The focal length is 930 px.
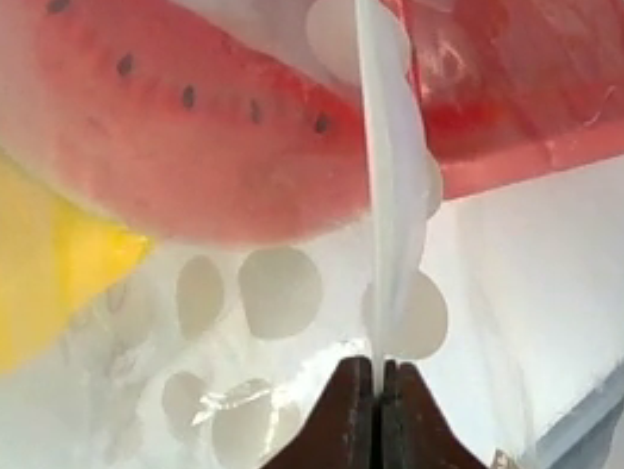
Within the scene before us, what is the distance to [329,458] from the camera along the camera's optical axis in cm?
9.9

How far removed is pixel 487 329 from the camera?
16.21 inches

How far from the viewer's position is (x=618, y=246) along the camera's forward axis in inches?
17.19

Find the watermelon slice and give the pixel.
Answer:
(110,67)

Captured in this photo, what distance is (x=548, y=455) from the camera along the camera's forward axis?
43.9 centimetres

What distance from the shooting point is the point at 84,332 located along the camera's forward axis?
0.332m

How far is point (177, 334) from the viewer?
347 mm

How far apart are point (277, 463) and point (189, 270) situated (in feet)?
0.827

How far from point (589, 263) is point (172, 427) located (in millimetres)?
208

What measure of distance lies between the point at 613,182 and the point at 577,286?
5.2cm

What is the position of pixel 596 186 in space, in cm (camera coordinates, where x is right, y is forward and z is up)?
(13.3, 42.5, 2.2)

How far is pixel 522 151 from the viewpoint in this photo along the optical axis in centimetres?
33.0

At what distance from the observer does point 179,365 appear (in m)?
0.350

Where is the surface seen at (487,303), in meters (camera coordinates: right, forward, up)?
(0.078, 0.410, -0.031)
